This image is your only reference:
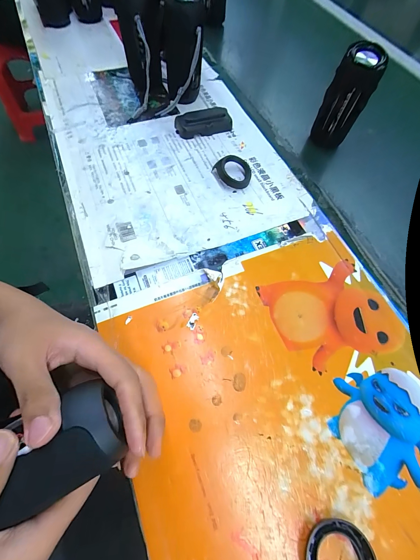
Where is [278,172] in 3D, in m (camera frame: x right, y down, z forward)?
(0.123, -0.192, 0.439)

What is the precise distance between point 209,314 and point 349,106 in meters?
0.42

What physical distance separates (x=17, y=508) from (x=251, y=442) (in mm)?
198

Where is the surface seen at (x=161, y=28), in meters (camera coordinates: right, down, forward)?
(-0.090, -0.468, 0.456)

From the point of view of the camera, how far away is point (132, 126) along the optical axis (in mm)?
471

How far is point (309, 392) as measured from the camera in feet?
0.93

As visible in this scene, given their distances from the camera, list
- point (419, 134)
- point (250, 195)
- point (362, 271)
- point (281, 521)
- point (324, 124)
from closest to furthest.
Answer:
1. point (281, 521)
2. point (362, 271)
3. point (250, 195)
4. point (324, 124)
5. point (419, 134)

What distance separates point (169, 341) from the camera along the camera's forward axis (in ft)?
0.98

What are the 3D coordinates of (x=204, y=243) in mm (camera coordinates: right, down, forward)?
(-9, -54, 364)

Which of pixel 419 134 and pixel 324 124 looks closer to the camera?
pixel 324 124

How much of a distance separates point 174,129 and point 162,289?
1.108ft

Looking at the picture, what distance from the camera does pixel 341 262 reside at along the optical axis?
362 millimetres

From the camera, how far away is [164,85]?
0.54 metres

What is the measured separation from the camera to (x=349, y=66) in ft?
1.26

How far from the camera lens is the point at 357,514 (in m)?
0.24

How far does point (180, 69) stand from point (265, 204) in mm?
446

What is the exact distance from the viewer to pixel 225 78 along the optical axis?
57.6 centimetres

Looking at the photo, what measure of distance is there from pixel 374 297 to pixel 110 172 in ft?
1.49

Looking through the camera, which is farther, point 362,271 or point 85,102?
point 85,102

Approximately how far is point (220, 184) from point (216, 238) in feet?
0.37

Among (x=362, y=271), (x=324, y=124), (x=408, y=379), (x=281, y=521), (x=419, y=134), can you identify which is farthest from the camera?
(x=419, y=134)

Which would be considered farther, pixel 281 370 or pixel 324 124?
pixel 324 124

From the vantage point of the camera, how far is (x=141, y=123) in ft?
1.56
